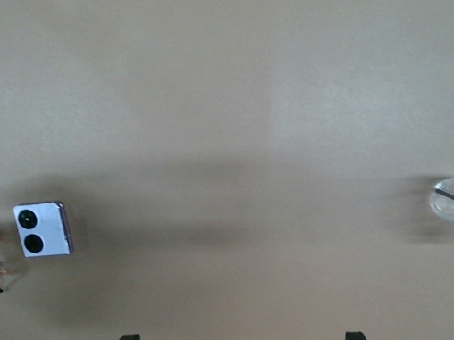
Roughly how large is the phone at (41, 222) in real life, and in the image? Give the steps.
True size ≈ 8.5 cm
Opposite edges: (37, 203), (48, 255)
Size in pixels = √((48 − 37)² + (255 − 203)²) = 53 px
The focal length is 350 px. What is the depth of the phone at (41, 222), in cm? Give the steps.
Distance = focal length × true size ÷ size in pixels = 350 × 8.5 ÷ 53 = 56.1 cm
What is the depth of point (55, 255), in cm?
55.9
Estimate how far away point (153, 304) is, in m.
0.573
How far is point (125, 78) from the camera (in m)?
0.495
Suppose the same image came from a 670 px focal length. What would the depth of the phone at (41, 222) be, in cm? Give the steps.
Distance = focal length × true size ÷ size in pixels = 670 × 8.5 ÷ 53 = 107.5 cm
